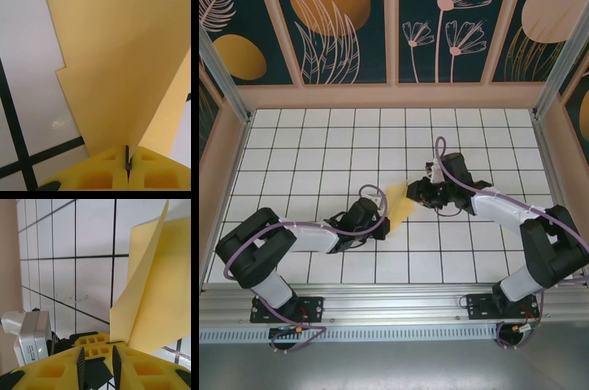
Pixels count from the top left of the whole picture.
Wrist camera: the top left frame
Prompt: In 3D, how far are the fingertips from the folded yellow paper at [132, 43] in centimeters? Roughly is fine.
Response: 5

